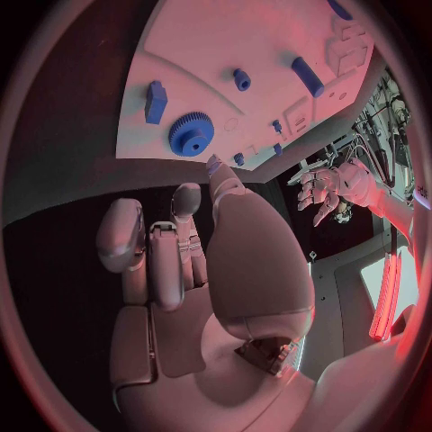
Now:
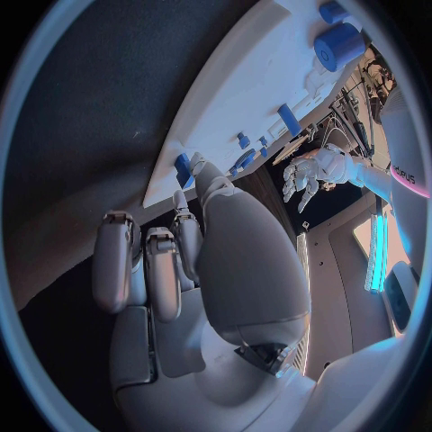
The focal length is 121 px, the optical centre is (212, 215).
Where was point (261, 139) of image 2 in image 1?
[274, 122]
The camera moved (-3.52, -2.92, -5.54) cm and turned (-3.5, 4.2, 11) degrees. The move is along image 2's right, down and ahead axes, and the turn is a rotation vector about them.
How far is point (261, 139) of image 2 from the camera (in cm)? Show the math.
Match in image 1: (274, 122)
Lens distortion: too large to triangulate
Depth by eye: about 23.4 cm
